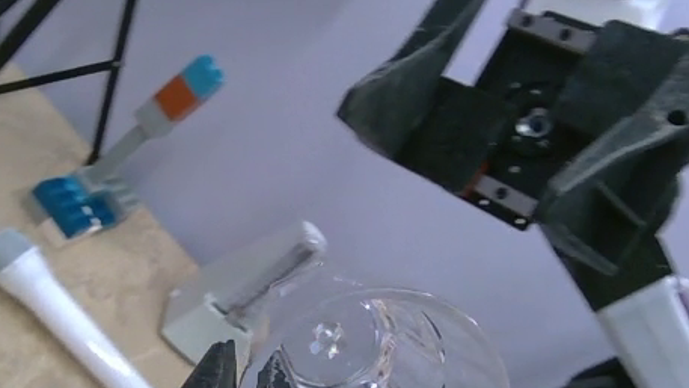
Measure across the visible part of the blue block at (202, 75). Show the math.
Physical size: about 3.5 cm
Opposite edges: (193, 62), (215, 93)
Apparent size = sqrt((215 - 193)^2 + (93 - 62)^2) = 38 px
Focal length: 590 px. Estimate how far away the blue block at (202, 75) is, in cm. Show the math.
Distance from the camera = focal length * physical size / apparent size = 590 * 3.5 / 38 = 54.3 cm
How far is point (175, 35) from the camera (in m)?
0.724
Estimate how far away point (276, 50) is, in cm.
71.4
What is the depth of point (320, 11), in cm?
68.7
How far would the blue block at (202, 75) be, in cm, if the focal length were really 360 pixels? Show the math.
Distance from the camera = focal length * physical size / apparent size = 360 * 3.5 / 38 = 33.2 cm
